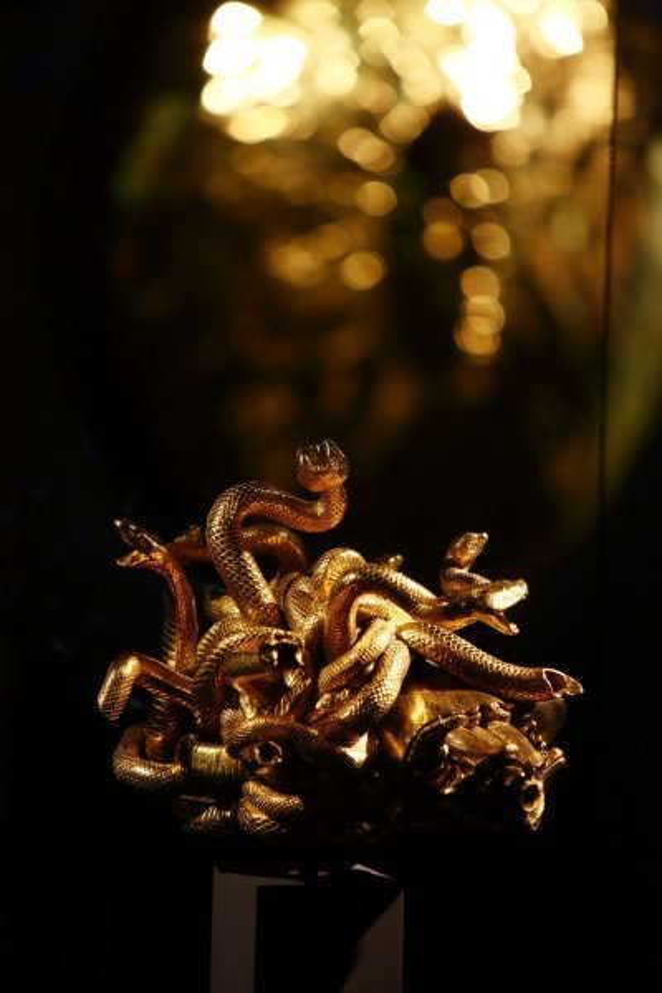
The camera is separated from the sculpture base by 4.5 feet.
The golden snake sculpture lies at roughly 4.5 feet from the camera.
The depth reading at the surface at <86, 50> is 5.4 feet.
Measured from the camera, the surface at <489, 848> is 5.3 feet away.
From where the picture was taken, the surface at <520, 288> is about 5.5 feet away.
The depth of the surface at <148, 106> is 5.4 feet.
